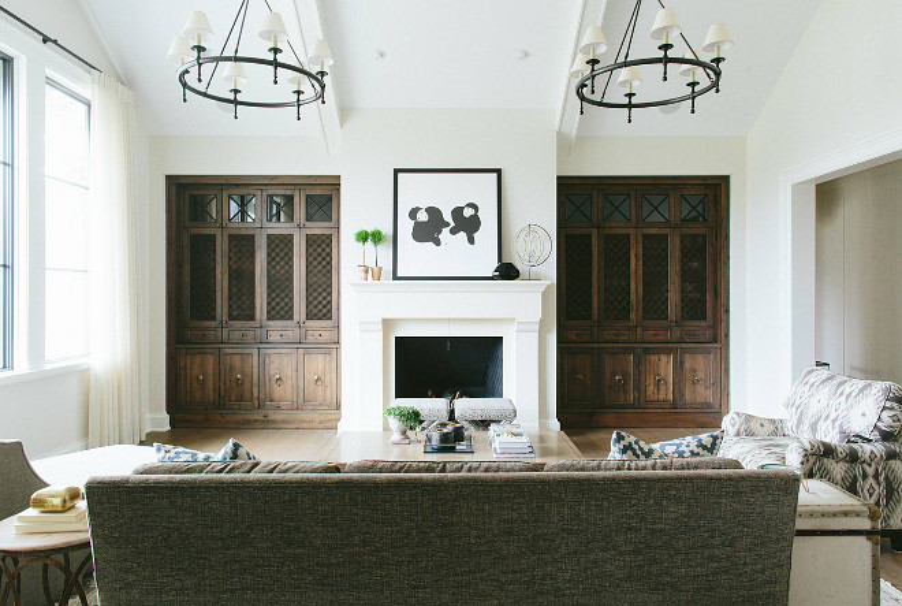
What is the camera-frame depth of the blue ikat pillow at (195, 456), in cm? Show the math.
Edge pixels: (154, 452), (247, 449)
Real span across the line of sight ≈ 33.4 cm
Span in pixels = √((247 − 154)² + (452 − 449)²) = 93 px
Focal length ≈ 610 px
Depth = focal length × real span ÷ span in pixels = 610 × 33.4 ÷ 93 = 219.1 cm
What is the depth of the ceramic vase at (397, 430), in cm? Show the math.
Edge pixels: (396, 418), (396, 444)
Real span across the line of sight ≈ 17.5 cm
Span in pixels = 444 − 418 = 26 px
Depth = focal length × real span ÷ span in pixels = 610 × 17.5 ÷ 26 = 410.6 cm
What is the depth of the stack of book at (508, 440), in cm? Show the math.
Edge pixels: (488, 441), (531, 441)
Real span across the line of sight ≈ 25.2 cm
Span in pixels = 531 − 488 = 43 px
Depth = focal length × real span ÷ span in pixels = 610 × 25.2 ÷ 43 = 357.5 cm
